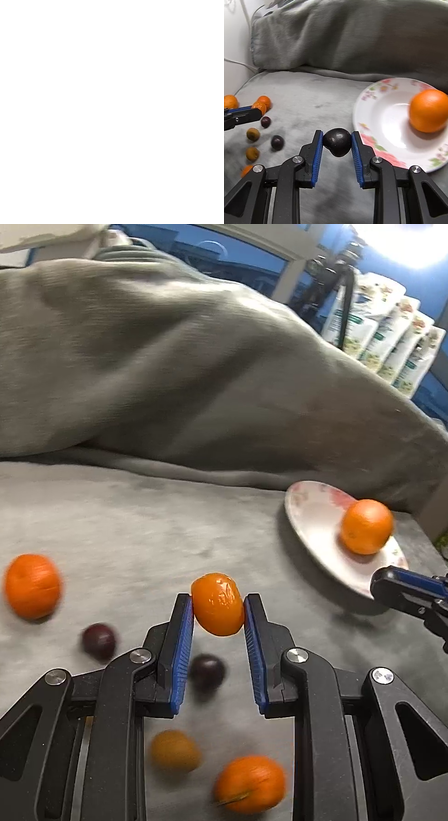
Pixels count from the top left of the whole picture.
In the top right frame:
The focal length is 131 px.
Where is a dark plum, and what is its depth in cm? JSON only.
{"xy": [337, 141], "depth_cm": 11.1}
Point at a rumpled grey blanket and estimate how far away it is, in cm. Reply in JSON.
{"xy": [366, 30], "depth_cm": 21.3}
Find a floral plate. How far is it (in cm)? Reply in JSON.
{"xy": [368, 103], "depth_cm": 21.1}
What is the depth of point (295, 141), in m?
0.206
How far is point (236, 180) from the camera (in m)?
0.151
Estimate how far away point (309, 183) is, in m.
0.064
